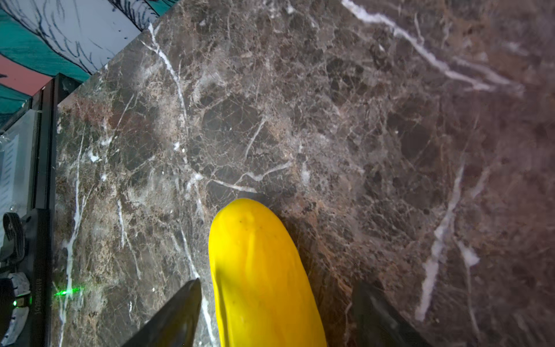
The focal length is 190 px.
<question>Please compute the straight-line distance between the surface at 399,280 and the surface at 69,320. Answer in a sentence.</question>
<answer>The surface at 399,280 and the surface at 69,320 are 11.6 in apart.</answer>
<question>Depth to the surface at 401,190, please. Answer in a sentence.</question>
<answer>From the lens, the surface at 401,190 is about 4.7 in away.</answer>
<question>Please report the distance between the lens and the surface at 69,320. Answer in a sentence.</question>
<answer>The camera is separated from the surface at 69,320 by 7.5 in.</answer>
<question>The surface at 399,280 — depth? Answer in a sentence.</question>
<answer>From the lens, the surface at 399,280 is about 4.3 in away.</answer>
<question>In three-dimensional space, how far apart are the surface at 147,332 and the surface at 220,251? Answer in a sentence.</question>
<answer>The surface at 147,332 and the surface at 220,251 sit about 1.6 in from each other.</answer>
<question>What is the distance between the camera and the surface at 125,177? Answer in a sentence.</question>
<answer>The image puts the surface at 125,177 at a depth of 8.2 in.</answer>
